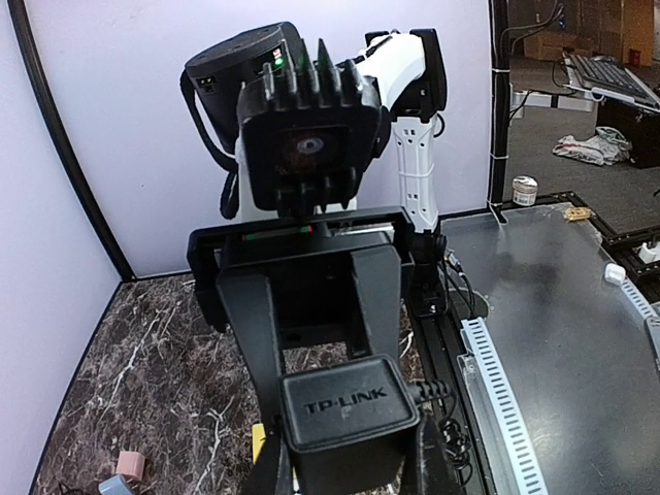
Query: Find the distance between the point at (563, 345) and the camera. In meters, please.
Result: roughly 0.48 meters
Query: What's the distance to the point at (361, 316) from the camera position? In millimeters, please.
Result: roughly 127 millimeters
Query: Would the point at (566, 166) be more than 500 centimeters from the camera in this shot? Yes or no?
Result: no
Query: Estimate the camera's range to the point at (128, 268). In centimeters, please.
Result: roughly 92 centimeters
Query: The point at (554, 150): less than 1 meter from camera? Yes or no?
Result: no
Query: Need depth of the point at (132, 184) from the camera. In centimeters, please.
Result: roughly 78 centimeters
